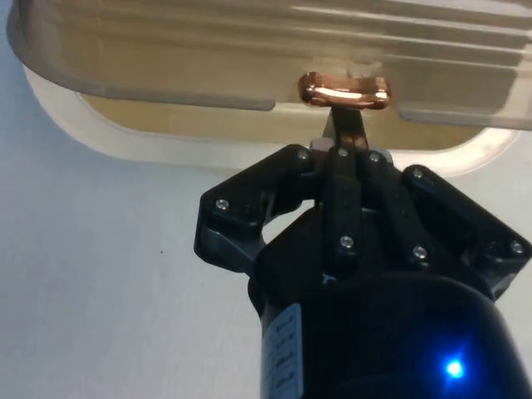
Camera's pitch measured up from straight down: 18 degrees
